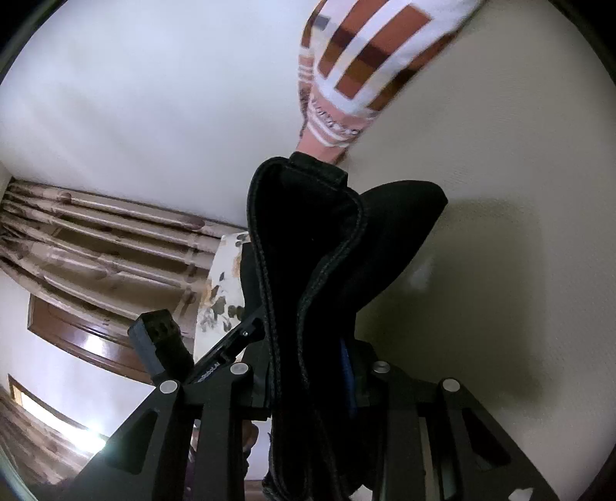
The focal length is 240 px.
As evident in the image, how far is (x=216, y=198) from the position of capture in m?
1.020

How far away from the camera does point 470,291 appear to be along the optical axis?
13.2 cm

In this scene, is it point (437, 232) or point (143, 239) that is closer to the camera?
point (437, 232)

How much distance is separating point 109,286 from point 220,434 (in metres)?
1.378

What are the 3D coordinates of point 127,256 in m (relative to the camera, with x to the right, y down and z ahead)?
(-0.944, -0.028, 0.979)

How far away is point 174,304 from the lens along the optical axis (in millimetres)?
1077

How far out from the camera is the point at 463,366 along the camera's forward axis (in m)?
0.121

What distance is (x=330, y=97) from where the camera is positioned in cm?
28.3

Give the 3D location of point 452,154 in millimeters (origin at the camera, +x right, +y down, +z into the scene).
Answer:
(127, -93, 163)

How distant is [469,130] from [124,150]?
1.069 metres

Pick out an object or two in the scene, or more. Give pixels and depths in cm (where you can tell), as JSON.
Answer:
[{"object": "pants", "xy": [308, 239]}, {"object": "wooden headboard", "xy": [77, 334]}, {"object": "floral pillow", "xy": [223, 285], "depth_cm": 89.0}]

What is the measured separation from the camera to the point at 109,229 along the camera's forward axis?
0.960 m

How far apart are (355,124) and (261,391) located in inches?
13.97

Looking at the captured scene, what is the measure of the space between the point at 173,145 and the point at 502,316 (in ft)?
3.056

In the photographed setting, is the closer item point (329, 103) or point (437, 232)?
point (437, 232)

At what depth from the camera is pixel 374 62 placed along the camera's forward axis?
207 millimetres

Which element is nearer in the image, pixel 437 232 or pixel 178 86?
pixel 437 232

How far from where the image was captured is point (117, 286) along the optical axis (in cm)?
96.3
